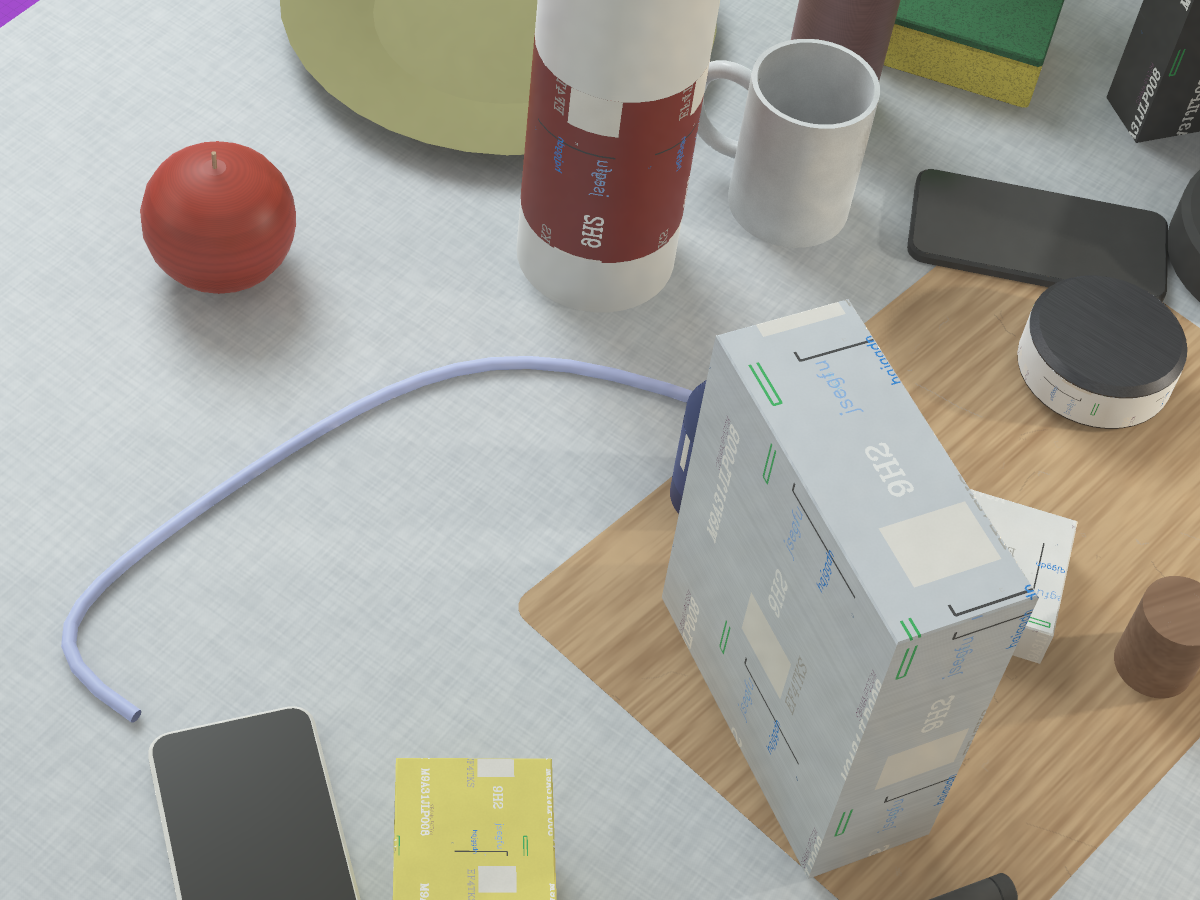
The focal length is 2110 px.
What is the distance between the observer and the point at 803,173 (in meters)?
1.136

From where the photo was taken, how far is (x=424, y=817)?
2.844 ft

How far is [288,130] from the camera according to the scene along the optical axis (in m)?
1.203

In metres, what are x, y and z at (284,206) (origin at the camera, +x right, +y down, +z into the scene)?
(-0.164, -0.126, 1.092)

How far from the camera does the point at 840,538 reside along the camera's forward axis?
0.816 metres

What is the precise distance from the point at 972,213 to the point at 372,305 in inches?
13.65

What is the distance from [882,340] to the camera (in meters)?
1.147

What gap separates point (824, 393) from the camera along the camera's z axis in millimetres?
860

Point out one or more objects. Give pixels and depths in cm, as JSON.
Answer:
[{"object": "box", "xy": [838, 585], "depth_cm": 82.5}, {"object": "phone", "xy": [1033, 233], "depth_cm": 119.5}]

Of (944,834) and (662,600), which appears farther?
(662,600)

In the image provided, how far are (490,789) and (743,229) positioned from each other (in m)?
0.428

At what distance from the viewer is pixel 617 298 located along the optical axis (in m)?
1.134

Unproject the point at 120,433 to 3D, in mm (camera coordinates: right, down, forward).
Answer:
(-242, -8, 1063)

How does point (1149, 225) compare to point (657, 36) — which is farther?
point (1149, 225)

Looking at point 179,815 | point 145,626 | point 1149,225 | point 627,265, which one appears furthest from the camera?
point 1149,225

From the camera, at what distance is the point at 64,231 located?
3.745 ft

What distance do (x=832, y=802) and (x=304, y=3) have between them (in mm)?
609

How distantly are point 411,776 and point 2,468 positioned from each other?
0.989 ft
